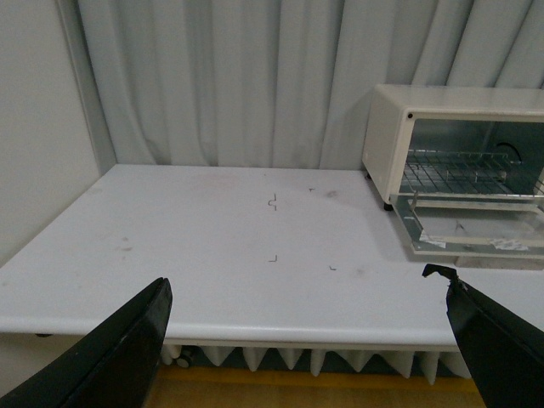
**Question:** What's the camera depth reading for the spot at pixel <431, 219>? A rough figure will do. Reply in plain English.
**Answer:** The photo places the spot at pixel <431, 219> at a depth of 23 inches.

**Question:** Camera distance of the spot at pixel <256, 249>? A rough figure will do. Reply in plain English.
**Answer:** The camera is separated from the spot at pixel <256, 249> by 21 inches.

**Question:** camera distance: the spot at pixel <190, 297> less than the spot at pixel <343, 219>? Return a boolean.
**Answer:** true

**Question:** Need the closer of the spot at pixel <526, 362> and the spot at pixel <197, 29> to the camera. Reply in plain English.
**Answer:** From the camera's viewpoint, the closer of the spot at pixel <526, 362> and the spot at pixel <197, 29> is the spot at pixel <526, 362>.

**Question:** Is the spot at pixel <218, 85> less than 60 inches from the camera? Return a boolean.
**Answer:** true

